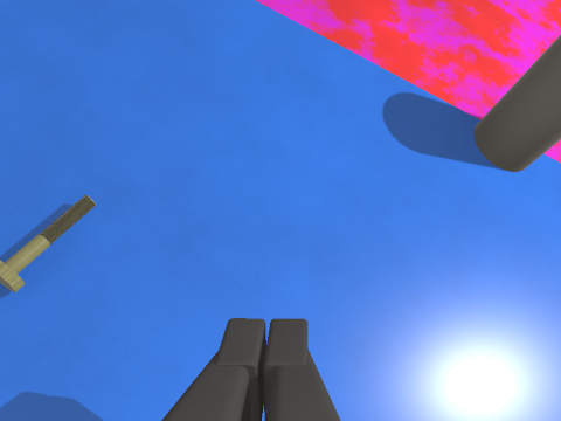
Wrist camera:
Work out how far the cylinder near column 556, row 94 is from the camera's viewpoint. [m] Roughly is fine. 0.20
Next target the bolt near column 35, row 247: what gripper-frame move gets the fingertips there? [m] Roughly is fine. 0.07 left, then 0.01 up, then 0.04 forward
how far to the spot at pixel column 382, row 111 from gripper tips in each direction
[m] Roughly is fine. 0.04 right, then 0.04 up, then 0.14 forward
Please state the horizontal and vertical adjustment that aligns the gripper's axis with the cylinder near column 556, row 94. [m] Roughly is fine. 0.11 right, then 0.05 up
